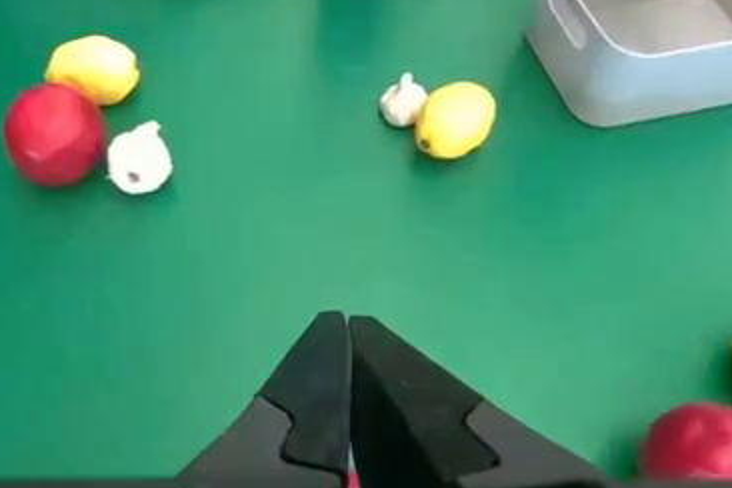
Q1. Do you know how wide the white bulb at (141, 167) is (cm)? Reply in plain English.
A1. I'd estimate 4.2 centimeters.

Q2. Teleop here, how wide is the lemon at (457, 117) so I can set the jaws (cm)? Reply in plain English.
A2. I'd put it at 5.2 centimeters.

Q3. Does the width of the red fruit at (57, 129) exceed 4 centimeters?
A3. yep

